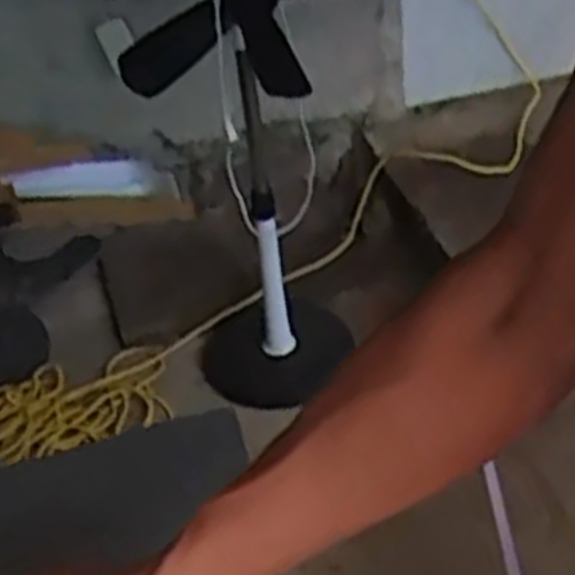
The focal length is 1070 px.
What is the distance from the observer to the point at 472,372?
47.1 cm

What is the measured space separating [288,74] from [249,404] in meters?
0.647

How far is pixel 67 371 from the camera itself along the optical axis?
2.011 m

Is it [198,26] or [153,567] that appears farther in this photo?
[198,26]

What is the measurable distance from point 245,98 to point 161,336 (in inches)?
21.55

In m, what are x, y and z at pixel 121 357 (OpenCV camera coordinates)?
(-0.304, 0.128, 1.979)

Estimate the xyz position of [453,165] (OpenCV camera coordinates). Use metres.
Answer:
(0.331, -0.243, 2.123)

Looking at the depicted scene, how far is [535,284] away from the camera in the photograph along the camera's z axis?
44.2cm

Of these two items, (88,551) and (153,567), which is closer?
(153,567)

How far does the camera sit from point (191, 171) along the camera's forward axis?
2101 mm

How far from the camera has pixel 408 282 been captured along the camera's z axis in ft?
6.930

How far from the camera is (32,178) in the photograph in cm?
176.8

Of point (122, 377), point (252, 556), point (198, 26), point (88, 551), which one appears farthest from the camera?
point (122, 377)

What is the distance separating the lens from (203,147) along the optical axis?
7.055 ft

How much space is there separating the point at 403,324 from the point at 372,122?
5.816 feet

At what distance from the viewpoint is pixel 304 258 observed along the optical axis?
209.3cm

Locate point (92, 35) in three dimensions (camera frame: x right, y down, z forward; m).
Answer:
(-0.332, -0.430, 1.820)

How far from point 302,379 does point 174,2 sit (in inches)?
27.17

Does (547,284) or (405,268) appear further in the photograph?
(405,268)

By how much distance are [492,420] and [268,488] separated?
0.370 feet

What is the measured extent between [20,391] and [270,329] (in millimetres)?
452

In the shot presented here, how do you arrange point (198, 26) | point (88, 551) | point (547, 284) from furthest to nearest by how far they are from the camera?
point (198, 26) > point (88, 551) > point (547, 284)

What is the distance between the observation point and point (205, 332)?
6.566ft
